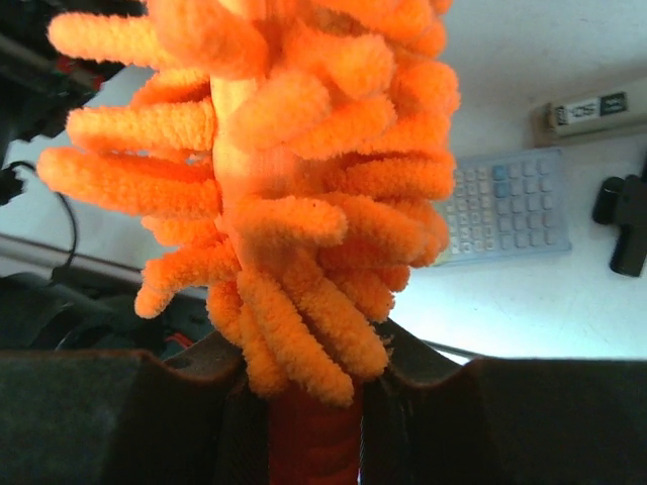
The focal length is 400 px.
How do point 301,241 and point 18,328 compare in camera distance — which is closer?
point 301,241

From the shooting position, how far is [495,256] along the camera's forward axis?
0.989 ft

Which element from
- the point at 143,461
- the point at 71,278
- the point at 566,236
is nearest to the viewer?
the point at 143,461

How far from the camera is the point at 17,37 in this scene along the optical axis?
0.557ft

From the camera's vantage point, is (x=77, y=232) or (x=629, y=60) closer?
(x=629, y=60)

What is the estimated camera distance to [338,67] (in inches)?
2.37

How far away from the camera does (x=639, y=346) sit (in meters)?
0.300

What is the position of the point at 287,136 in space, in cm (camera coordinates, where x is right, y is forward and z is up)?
(-0.6, 6.4, 1.8)

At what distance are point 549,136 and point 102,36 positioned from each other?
0.315 meters

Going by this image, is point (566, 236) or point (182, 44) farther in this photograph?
point (566, 236)

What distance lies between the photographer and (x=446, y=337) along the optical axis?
0.325m

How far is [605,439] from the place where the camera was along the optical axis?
30 mm

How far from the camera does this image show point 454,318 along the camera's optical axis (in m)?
0.323

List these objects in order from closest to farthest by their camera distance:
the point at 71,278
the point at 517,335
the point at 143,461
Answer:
the point at 143,461 < the point at 517,335 < the point at 71,278

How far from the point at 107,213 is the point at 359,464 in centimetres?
36.5

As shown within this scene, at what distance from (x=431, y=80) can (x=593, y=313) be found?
0.311 metres

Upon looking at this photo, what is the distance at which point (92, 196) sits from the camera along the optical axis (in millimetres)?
64

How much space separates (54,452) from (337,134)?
0.176 feet

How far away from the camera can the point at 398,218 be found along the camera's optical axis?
0.241ft

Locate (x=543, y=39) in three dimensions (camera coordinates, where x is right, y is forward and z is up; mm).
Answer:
(169, 303, 158)

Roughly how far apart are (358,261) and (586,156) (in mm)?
306

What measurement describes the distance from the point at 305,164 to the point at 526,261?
29.1cm

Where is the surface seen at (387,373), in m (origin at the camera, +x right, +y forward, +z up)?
(0.012, 0.071, -0.022)
